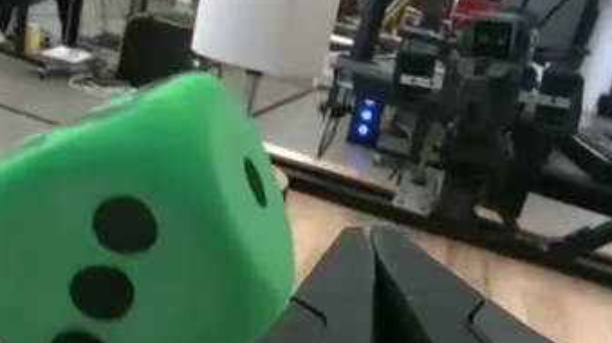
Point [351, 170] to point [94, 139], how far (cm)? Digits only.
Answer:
76.6
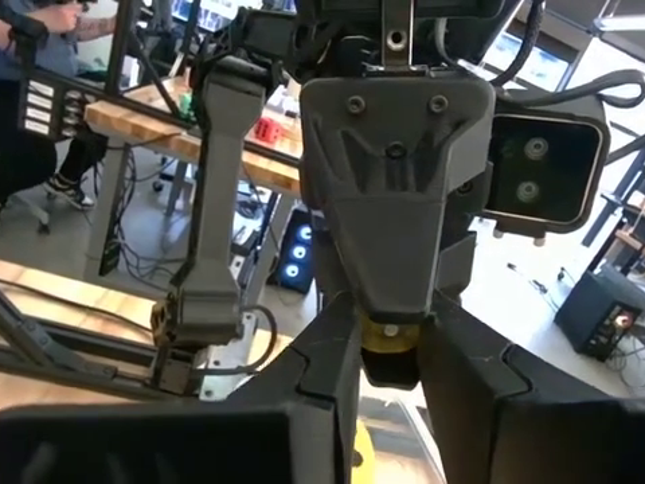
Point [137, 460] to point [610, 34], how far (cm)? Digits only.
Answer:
548.8
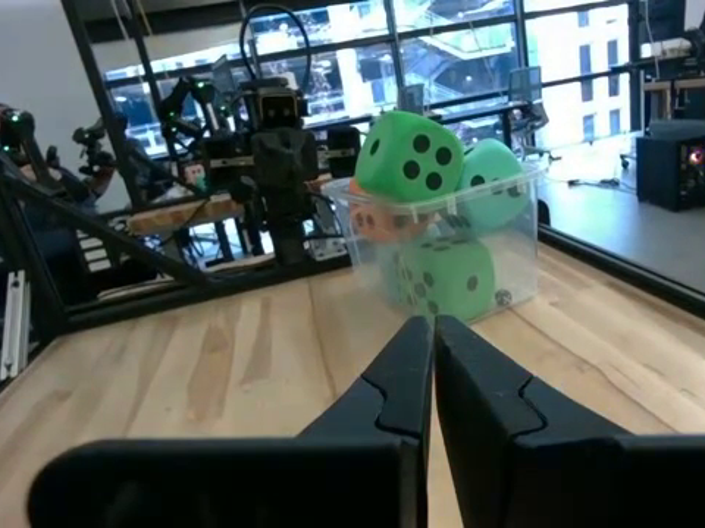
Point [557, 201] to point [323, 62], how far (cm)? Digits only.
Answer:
264.7
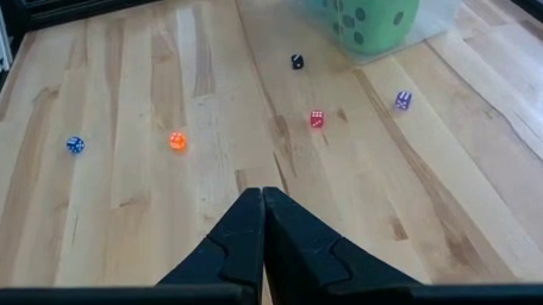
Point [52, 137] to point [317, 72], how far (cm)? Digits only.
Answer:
33.9
